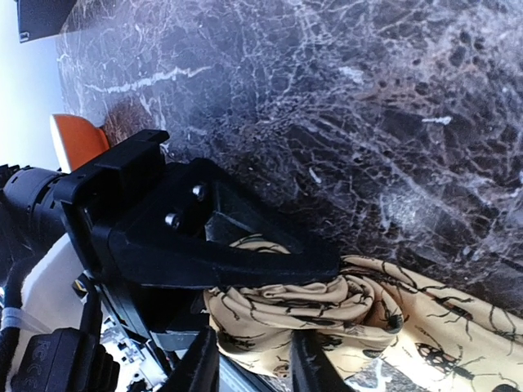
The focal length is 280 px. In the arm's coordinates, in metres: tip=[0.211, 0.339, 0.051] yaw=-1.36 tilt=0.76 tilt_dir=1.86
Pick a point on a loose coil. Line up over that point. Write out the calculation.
Loose coil: pixel (327, 302)
Spot straight below the gripper: (254, 338)
Offset right in the image ~ 0.014 m
Offset up in the image ~ 0.010 m
Image right, in the arm's axes = (cos(yaw), sin(yaw)) = (cos(-1.36), sin(-1.36)) = (0.209, -0.978)
Image up, in the arm's axes = (-sin(yaw), cos(yaw)) = (0.978, 0.209)
Move = offset right * image right + offset up * image up = 0.014 * (0.209, -0.978) + 0.010 * (0.978, 0.209) = (0.013, -0.012) m
Goal = tip + move = (0.211, 0.339) + (0.013, -0.012) = (0.224, 0.327) m
Length of the move = sqrt(0.013**2 + (-0.012)**2) = 0.018 m
Lined up before the move (within 0.02 m)? 0.018 < 0.02, so yes
